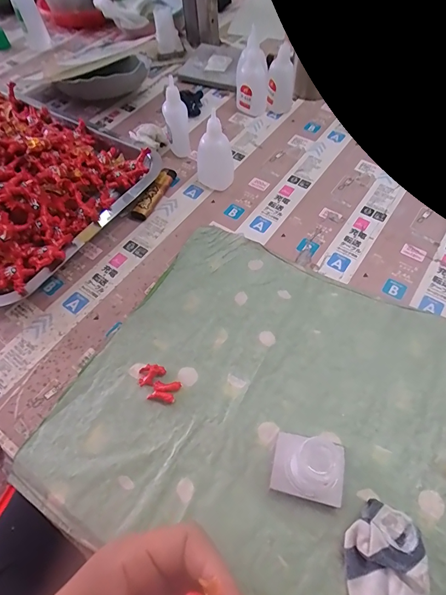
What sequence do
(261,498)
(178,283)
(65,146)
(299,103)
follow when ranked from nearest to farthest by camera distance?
(261,498) < (178,283) < (65,146) < (299,103)

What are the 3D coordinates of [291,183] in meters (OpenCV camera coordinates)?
(0.082, -0.137, 0.438)

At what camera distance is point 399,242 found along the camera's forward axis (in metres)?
0.39

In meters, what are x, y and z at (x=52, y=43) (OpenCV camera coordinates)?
(-0.301, -0.449, 0.642)

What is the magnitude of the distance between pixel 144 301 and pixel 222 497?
18.4 centimetres

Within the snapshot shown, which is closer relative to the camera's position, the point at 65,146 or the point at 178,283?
the point at 178,283

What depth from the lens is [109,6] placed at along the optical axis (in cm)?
58.7

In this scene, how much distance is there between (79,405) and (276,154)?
14.59 inches

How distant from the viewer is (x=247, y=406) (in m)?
0.30

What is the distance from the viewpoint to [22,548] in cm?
34.8

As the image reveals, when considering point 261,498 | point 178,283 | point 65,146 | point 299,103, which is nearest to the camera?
point 261,498

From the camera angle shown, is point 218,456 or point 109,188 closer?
point 218,456

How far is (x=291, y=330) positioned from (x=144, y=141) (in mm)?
297

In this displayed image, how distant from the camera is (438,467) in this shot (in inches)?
10.70

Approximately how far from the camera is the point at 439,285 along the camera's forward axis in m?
0.36

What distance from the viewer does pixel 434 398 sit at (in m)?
0.30

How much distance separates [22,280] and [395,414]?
0.35 meters

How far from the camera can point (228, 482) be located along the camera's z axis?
27.1cm

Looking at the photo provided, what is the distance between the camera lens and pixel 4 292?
34.0 cm

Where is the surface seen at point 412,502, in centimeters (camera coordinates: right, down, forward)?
(13.5, 14.6, 26.0)

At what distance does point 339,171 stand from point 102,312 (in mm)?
323

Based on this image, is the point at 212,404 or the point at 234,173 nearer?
the point at 212,404

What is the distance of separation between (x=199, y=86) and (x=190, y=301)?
0.37m
